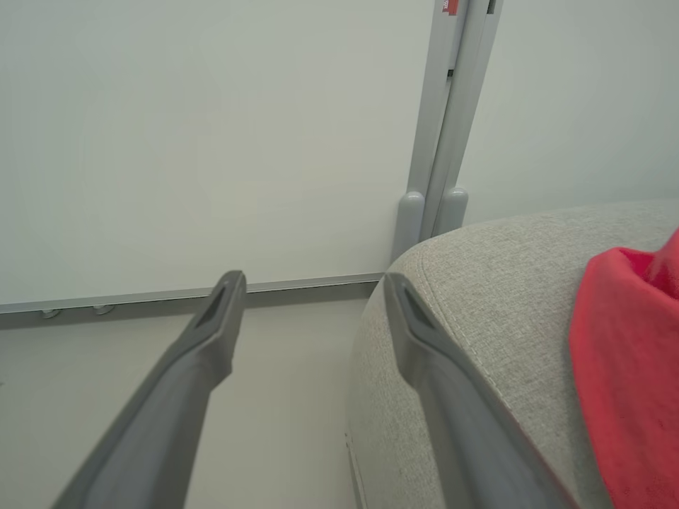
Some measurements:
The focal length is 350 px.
Give me the depth of the spot at x=573, y=186. Tell me briefly. Roughly 0.557 metres.
Determine the distance from the seat @ x=486, y=305 to the spot at x=573, y=186. Tell me briefly. Best guess: 0.464 metres.
For the seat @ x=486, y=305 and the spot at x=358, y=188, whose distance to the camera is larger? Tell me briefly. The spot at x=358, y=188, by depth.
what's the real distance the spot at x=484, y=188 to the spot at x=337, y=261
Tell me briefly. ~0.245 metres
Which is at a greater distance from the camera, the spot at x=472, y=307 or the spot at x=484, y=188? Tell me briefly. The spot at x=484, y=188, by depth.
What's the distance to the spot at x=172, y=272 from the camera position? Tell me briefly. Estimated at 0.518 metres.
How far from the spot at x=172, y=272 is the spot at x=358, y=188? Answer in a sentence. The distance is about 0.314 metres.
Work out how far the spot at x=337, y=261 is from the camera's viewpoint. Tell me briefly. Estimated at 0.567 metres.
